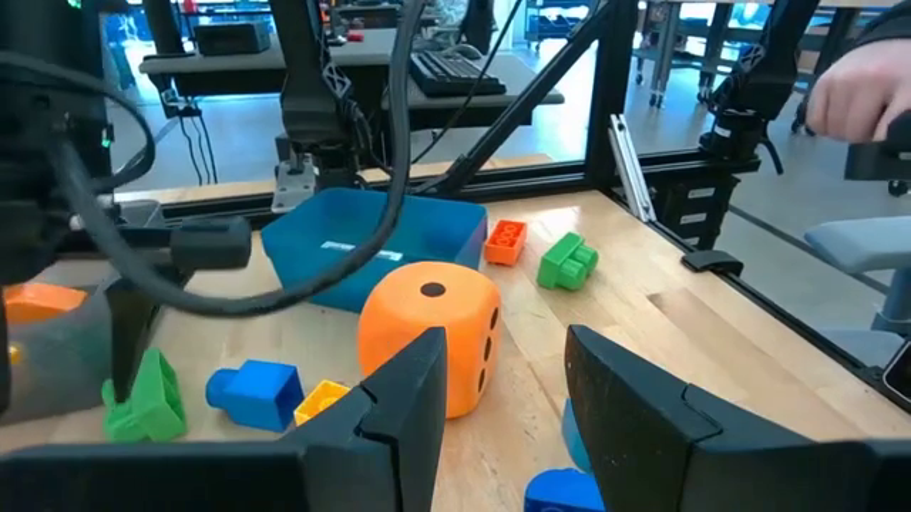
If you cropped inward from the left edge of this photo, which would be cut off first, the orange block at column 504, row 243 or the blue block at column 258, row 391?
the blue block
If someone said the orange block at column 504, row 243 is to the right of the blue block at column 258, row 391 in this photo, would they be right?
yes
Suppose the wrist-camera picture is spun 180 degrees. Of the orange block at column 504, row 243 or the blue block at column 258, row 391, which ends up closer to the image's bottom?
the orange block
When rendering a z-buffer whose values increase with distance from the camera, which has the larger value, the small green block at column 571, row 258 or the blue block at column 258, row 391?
the small green block
